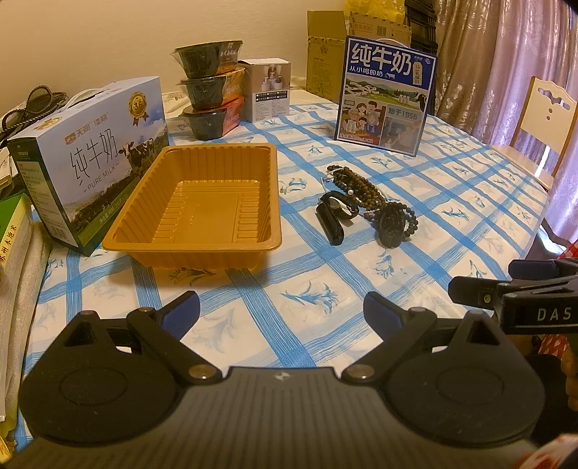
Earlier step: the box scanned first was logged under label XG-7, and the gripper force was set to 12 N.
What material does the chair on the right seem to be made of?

Wood

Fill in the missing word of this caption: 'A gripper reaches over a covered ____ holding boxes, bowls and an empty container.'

Table

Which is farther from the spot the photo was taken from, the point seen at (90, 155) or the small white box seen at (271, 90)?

The small white box.

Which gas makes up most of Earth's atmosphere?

Nitrogen makes up most of Earth's atmosphere.

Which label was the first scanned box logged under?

The first scanned box was logged under label XG-7.

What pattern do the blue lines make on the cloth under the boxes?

A criss-cross grid

